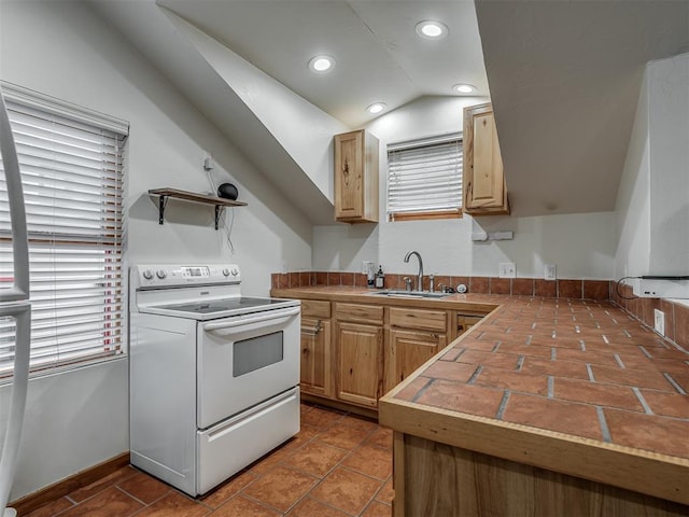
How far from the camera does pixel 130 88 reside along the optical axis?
83.3 inches

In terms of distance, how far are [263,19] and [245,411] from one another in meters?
2.14

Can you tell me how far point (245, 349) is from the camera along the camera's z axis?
81.3 inches

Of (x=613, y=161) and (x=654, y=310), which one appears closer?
(x=654, y=310)

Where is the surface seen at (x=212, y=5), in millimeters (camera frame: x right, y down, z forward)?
(-669, -1280, 1889)

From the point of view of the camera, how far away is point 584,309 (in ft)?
6.58

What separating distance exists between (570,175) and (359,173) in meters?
1.50

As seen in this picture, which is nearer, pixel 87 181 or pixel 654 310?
pixel 654 310

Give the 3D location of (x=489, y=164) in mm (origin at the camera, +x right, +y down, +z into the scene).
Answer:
(971, -632, 2498)

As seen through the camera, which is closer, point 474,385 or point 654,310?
point 474,385

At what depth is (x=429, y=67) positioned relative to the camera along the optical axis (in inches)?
97.2

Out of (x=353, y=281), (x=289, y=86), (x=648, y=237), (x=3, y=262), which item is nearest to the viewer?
(x=648, y=237)

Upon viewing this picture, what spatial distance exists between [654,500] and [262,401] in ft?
6.32

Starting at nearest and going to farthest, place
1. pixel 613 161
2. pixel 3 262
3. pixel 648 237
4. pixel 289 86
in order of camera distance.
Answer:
1. pixel 648 237
2. pixel 3 262
3. pixel 613 161
4. pixel 289 86

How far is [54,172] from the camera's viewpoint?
72.0 inches

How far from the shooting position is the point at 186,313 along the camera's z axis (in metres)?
1.88

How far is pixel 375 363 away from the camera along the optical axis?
2.65 m

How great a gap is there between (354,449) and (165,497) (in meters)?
1.04

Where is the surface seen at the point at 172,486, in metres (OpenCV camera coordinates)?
(-0.87, 1.16, 1.90)

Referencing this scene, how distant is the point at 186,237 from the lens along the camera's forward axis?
2.42 meters

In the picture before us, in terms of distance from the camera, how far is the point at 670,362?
98 centimetres

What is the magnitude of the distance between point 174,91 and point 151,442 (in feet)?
6.81

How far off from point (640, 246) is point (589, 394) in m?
1.05
